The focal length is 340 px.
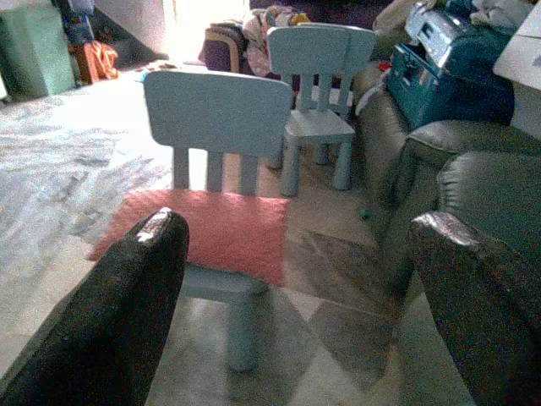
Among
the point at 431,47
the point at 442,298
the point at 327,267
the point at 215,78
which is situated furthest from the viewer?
the point at 327,267

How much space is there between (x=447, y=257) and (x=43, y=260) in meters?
1.43

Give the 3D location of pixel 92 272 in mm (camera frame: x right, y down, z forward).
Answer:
(-37, 15, 71)

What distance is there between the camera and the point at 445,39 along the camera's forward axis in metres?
0.95

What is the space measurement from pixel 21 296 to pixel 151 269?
4.260ft

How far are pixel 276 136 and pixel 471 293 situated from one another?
0.82m

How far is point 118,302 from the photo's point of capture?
63 millimetres

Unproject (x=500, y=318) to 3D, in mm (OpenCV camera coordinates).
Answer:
(44, 23, 66)

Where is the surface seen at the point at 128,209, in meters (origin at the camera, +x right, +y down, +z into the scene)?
(-0.356, 0.022, 0.864)

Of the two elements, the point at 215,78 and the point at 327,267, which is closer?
the point at 215,78

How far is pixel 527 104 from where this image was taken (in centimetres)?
83.2

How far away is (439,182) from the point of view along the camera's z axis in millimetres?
699

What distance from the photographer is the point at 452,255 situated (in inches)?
3.16

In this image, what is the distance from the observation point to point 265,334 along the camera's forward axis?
1.02 metres

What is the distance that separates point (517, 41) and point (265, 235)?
28.93 inches

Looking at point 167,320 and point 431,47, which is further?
point 431,47

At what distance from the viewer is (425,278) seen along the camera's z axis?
9.7 cm

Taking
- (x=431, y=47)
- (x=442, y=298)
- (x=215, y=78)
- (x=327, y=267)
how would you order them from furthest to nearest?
(x=327, y=267), (x=431, y=47), (x=215, y=78), (x=442, y=298)

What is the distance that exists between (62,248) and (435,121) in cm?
133.2

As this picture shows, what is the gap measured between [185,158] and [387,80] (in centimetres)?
101.2

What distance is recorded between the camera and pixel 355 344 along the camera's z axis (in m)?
1.01

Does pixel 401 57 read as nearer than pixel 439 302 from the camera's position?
No

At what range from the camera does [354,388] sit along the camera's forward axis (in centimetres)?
90.7
